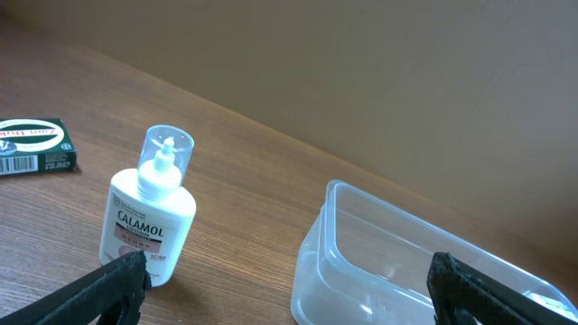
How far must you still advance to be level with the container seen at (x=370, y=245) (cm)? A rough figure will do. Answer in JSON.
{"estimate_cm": 21}

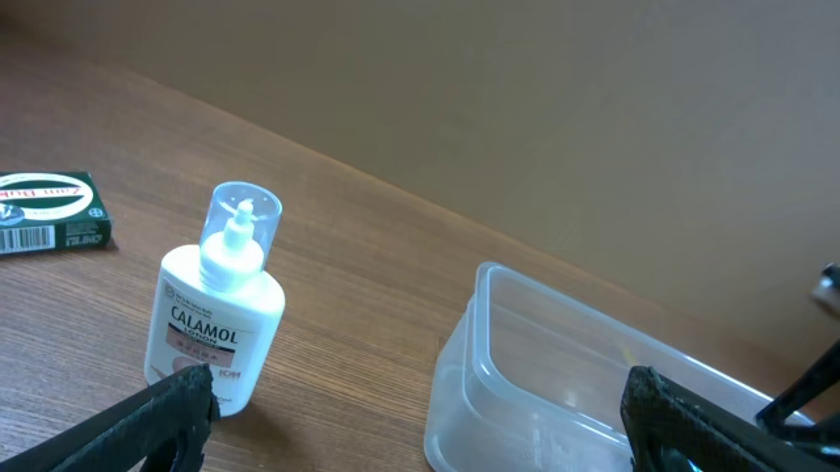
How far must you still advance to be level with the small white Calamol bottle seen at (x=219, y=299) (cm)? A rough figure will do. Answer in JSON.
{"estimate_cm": 9}

